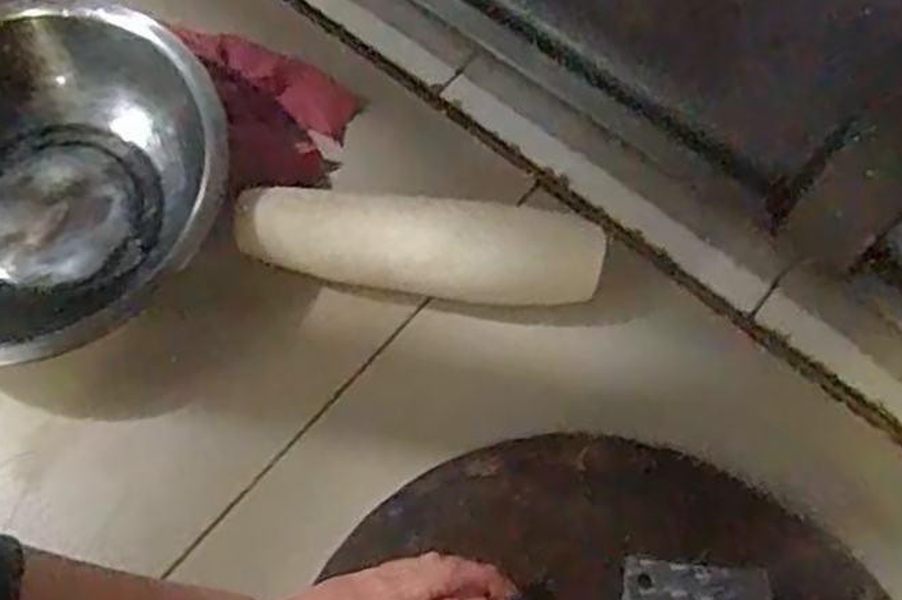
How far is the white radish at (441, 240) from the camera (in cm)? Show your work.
Edge pixels: (233, 226), (603, 268)
True size ≈ 25.8 cm
Size in pixels = √((603 - 233)² + (268 - 226)²) = 372 px
Focal length ≈ 890 px
Depth = focal length · true size / size in pixels = 890 · 25.8 / 372 = 61.7 cm
